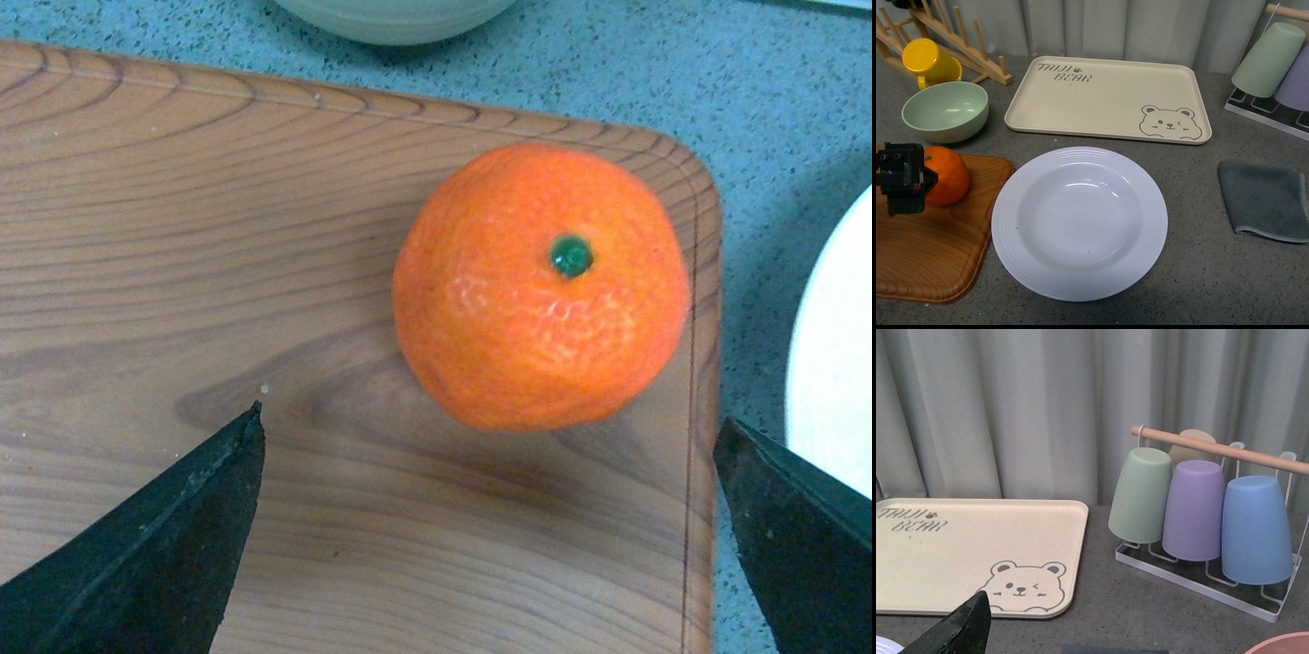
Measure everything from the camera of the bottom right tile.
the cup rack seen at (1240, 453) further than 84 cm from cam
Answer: No
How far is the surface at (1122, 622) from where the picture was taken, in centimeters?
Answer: 46.1 cm
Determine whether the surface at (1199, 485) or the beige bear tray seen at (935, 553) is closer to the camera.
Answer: The surface at (1199, 485)
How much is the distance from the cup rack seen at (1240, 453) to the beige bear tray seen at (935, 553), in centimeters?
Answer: 45.4 cm
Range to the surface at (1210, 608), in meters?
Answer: 0.474 m
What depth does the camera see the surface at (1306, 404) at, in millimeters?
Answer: 611 mm
